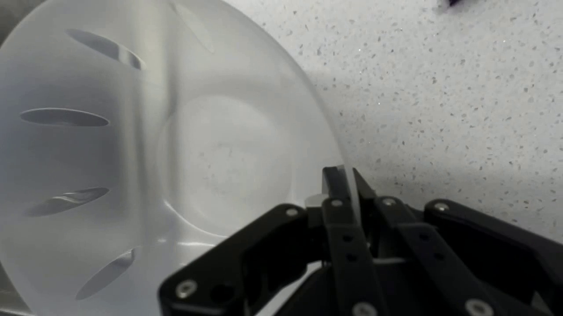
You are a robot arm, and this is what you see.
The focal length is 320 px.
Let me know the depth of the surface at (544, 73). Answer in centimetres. approximately 20.8 centimetres
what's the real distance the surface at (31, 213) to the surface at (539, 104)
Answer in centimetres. approximately 32.9 centimetres
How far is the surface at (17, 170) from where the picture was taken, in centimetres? approximately 18.4 centimetres
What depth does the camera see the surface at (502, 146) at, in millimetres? approximately 224 millimetres
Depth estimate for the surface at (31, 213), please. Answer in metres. approximately 0.192 metres
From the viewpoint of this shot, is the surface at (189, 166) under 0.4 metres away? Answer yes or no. yes
